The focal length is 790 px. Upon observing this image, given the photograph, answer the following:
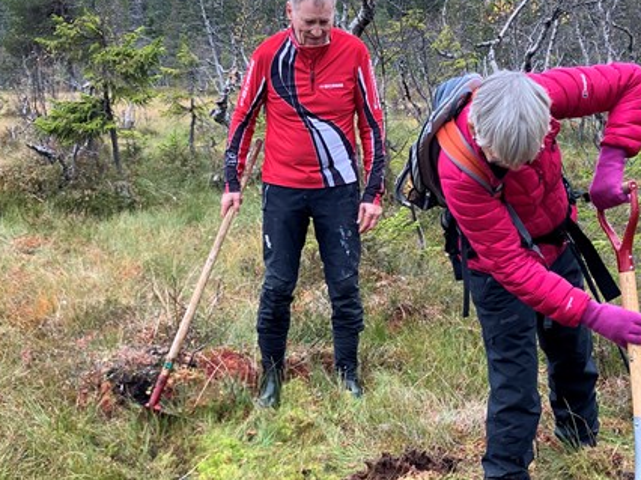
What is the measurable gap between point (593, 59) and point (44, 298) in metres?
12.9

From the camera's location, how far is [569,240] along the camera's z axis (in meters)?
3.15

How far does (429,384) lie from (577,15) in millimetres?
10280

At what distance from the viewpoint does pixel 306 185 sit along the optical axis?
163 inches

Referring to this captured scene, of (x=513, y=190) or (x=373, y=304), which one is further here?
(x=373, y=304)

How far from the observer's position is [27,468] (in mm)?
3537

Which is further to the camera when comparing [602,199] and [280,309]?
[280,309]

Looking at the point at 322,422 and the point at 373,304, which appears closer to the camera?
the point at 322,422

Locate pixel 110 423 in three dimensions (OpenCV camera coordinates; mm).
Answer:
(-1094, 956, 4024)

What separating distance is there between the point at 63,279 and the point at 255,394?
2750 millimetres

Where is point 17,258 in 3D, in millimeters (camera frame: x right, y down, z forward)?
(-2853, 172, 7363)

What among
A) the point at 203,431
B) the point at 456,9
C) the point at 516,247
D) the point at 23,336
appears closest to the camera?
the point at 516,247

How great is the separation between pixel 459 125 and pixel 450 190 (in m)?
0.22

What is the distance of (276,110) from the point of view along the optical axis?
4.20 metres

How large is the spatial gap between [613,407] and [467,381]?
768mm

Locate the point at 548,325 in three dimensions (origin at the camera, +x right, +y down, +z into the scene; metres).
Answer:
(0.91, 0.35, 3.20)

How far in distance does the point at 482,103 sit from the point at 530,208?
1.95ft

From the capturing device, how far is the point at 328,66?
4155mm

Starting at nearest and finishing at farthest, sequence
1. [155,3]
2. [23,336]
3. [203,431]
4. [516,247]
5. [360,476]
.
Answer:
[516,247] < [360,476] < [203,431] < [23,336] < [155,3]

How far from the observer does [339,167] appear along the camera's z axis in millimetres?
4156

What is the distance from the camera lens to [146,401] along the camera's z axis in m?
4.24

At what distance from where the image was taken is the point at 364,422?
3976 millimetres

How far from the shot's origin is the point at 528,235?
115 inches
